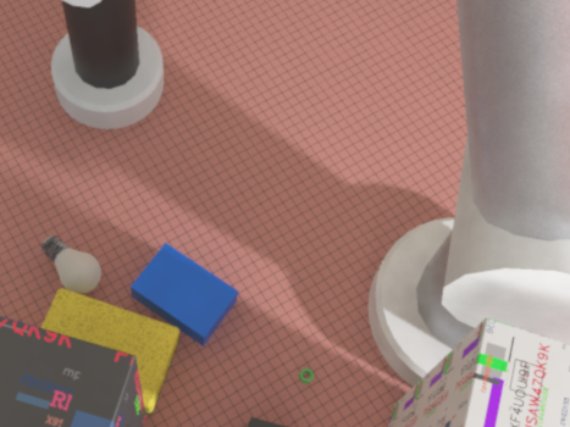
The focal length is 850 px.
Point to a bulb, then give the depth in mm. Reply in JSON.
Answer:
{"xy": [72, 266], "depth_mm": 627}

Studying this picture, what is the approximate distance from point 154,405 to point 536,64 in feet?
1.280

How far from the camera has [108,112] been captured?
69.0 cm

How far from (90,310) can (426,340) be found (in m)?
0.248

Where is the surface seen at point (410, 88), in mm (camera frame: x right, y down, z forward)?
(110, -111, 769)

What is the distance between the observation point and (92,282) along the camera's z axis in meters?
0.633

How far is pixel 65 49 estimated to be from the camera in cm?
70.6

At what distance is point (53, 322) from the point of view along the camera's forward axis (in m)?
0.610

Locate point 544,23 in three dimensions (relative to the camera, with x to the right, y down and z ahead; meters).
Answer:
(0.092, -0.068, 0.315)

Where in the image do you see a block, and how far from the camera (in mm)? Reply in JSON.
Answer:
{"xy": [184, 294], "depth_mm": 637}

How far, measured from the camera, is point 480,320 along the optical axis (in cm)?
52.4

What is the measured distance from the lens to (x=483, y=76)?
365 millimetres

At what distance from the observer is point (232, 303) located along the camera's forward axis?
0.650 m

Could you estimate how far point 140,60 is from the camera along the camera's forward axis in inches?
27.92

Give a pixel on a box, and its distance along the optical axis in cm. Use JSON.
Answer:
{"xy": [44, 401], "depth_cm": 45.1}
